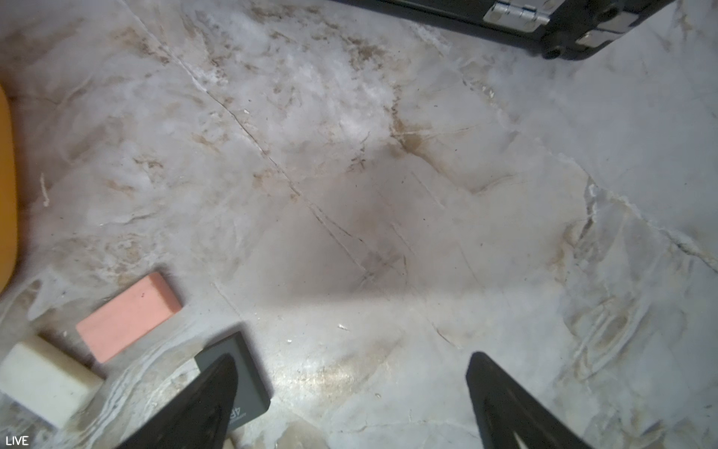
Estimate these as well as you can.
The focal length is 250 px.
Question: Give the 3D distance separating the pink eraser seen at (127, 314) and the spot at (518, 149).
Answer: 25 cm

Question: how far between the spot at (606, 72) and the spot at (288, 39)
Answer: 22 cm

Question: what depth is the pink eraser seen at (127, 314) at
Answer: 14 cm

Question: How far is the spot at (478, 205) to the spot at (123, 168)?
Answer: 22 cm

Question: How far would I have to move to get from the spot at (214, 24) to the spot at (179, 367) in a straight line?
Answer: 19 cm

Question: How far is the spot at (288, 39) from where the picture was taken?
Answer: 16 cm

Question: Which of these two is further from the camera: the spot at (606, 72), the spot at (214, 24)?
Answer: the spot at (606, 72)

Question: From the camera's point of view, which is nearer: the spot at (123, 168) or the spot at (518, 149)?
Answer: the spot at (123, 168)

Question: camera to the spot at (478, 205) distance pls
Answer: 17 cm

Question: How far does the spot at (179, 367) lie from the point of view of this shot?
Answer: 15 cm

